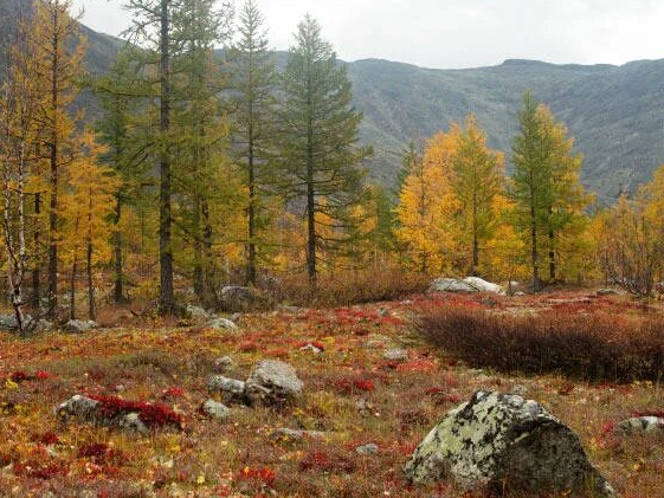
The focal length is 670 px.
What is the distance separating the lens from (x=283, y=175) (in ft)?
105

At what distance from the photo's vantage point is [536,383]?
1506cm

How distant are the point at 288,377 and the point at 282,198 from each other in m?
19.8

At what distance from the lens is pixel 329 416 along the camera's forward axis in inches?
472

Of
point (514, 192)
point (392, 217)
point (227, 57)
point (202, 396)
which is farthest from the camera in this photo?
point (392, 217)

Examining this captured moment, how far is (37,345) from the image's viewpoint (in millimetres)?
17128

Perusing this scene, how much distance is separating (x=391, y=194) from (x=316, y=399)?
2216 inches

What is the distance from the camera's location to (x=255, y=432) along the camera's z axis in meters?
10.7

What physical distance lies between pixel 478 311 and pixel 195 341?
7.92m

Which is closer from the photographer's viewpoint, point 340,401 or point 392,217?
point 340,401

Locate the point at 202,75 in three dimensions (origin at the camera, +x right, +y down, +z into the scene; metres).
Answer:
(-4.70, -6.31, 23.28)

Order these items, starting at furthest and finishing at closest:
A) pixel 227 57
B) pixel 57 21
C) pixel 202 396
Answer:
pixel 227 57 > pixel 57 21 > pixel 202 396

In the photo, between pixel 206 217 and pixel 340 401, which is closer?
pixel 340 401

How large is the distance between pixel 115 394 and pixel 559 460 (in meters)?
7.51

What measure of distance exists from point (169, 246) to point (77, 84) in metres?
6.77

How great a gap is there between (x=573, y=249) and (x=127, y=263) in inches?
1120

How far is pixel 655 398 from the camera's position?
44.6 feet

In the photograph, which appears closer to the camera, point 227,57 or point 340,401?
point 340,401

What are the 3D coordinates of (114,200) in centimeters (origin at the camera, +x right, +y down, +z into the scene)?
(-867, -195, 2565)

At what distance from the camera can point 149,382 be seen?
516 inches

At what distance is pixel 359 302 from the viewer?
95.9ft

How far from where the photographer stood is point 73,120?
76.4 feet

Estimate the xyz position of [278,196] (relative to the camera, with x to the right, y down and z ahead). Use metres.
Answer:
(-2.66, -2.59, 32.01)
